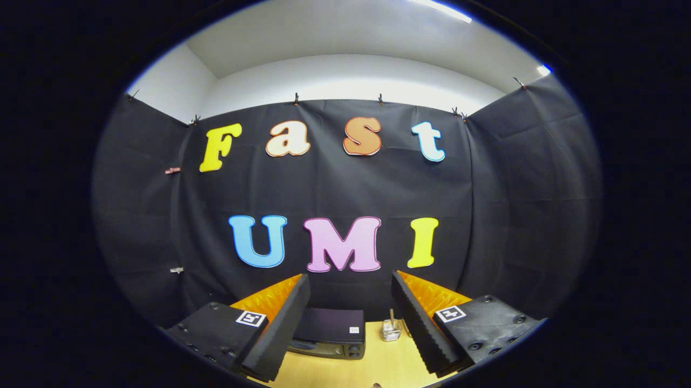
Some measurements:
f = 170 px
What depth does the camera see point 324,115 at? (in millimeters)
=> 769 millimeters.
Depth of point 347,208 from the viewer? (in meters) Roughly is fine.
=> 0.75 meters.
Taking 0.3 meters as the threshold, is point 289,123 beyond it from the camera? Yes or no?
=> Yes.
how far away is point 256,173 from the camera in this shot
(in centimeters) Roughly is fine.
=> 73 centimeters.
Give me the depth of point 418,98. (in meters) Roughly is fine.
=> 0.92 meters.
